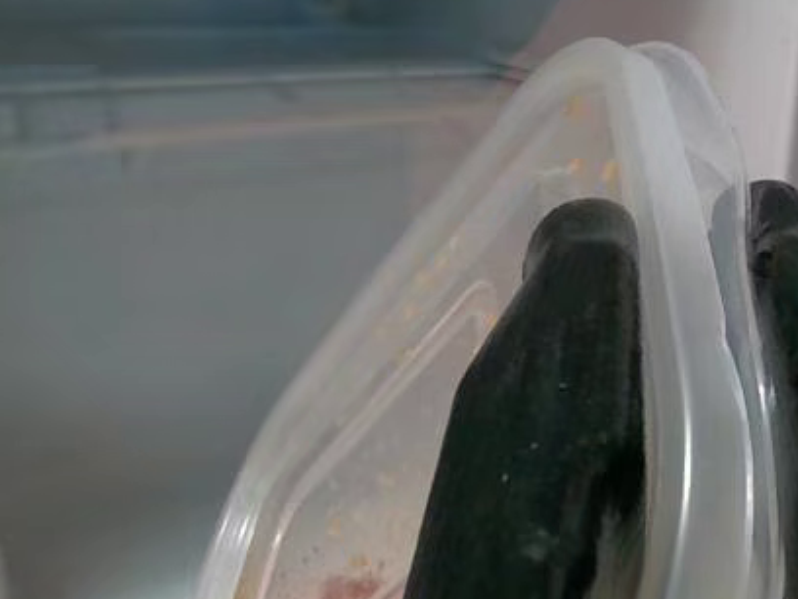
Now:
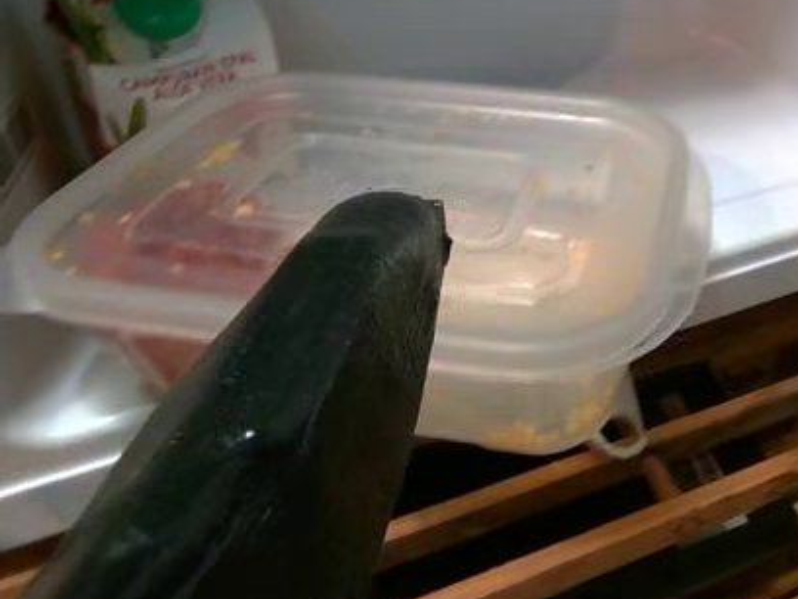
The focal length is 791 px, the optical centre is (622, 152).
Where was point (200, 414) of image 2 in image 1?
on the gripper
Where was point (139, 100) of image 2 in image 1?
out of view
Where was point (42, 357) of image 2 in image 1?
out of view
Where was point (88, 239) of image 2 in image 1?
out of view
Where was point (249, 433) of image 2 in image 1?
on the gripper
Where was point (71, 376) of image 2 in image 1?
out of view
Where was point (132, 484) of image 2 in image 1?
on the gripper
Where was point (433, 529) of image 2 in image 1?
out of view
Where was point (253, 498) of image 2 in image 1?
on the gripper
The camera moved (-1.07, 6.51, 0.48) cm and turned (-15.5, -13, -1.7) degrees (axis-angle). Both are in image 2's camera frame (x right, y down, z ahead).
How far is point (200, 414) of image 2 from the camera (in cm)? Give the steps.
Match in image 1: it moves with the camera, so can't triangulate
Estimated depth ≈ 5.9 cm
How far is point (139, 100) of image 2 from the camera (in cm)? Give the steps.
Match in image 1: out of view, so can't triangulate
Estimated depth ≈ 29.6 cm
